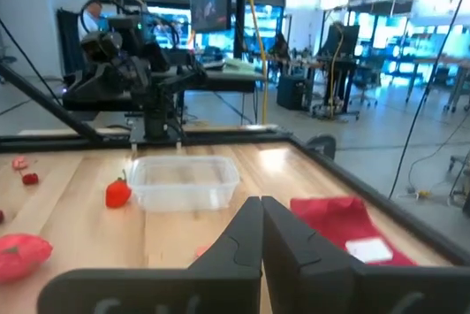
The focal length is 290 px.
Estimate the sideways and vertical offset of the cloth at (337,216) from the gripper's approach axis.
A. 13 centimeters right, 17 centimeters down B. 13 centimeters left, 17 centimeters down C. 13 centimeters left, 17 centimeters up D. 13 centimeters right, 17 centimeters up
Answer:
A.
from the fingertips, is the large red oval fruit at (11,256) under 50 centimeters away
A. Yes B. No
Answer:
A.
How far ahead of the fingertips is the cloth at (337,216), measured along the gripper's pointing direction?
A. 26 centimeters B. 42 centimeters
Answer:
A.
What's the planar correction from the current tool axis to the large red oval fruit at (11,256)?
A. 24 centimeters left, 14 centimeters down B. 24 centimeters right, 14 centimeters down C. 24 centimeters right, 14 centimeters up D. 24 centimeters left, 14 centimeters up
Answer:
A.
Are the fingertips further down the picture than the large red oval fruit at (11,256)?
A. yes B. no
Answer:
B.
